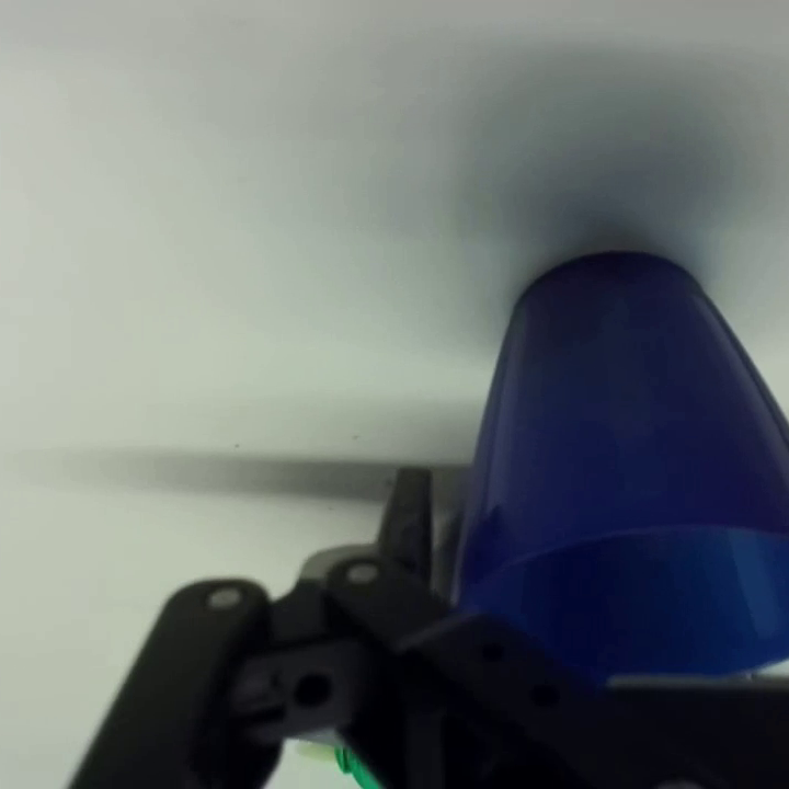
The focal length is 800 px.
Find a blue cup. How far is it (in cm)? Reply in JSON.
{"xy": [656, 551], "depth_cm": 17.7}
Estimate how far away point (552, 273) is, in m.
0.190
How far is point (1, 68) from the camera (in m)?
0.152
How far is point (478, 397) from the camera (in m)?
0.231
